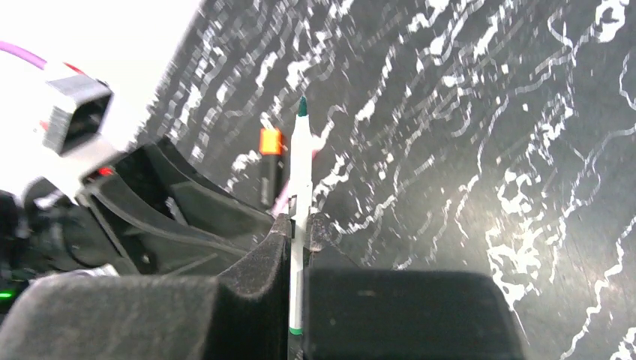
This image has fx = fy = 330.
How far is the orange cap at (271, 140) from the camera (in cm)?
46.8
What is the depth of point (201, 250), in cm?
22.3
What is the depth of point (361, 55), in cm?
42.1
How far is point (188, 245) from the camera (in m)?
0.221
